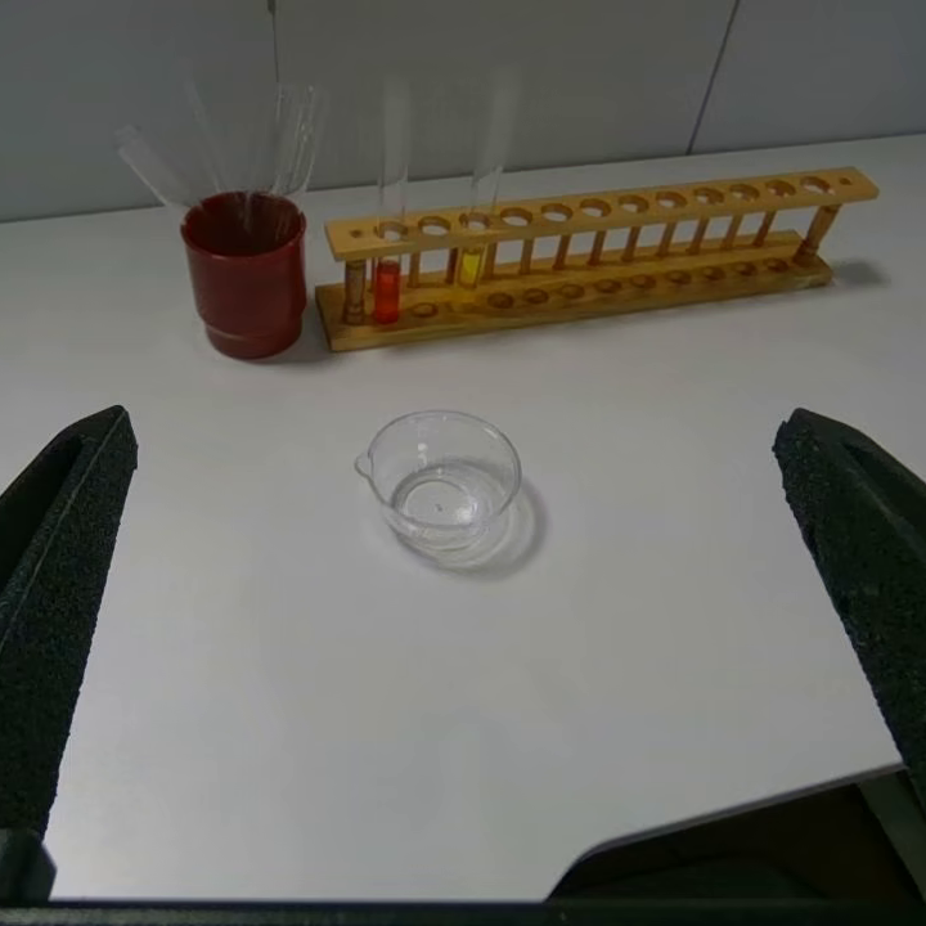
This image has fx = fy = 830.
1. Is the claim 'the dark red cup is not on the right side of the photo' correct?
yes
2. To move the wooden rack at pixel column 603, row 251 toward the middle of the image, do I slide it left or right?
left
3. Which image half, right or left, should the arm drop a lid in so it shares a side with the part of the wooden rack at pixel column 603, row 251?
right
